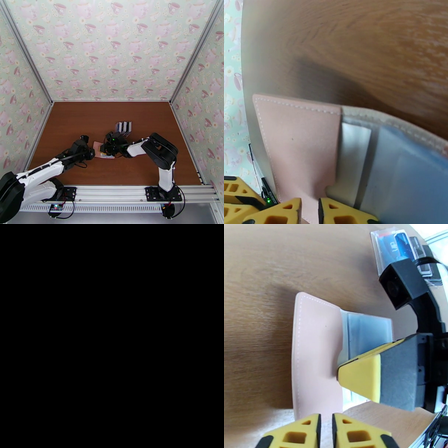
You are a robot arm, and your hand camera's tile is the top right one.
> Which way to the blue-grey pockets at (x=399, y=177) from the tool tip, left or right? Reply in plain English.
Relative to my fingers, the blue-grey pockets at (x=399, y=177) is on my right.
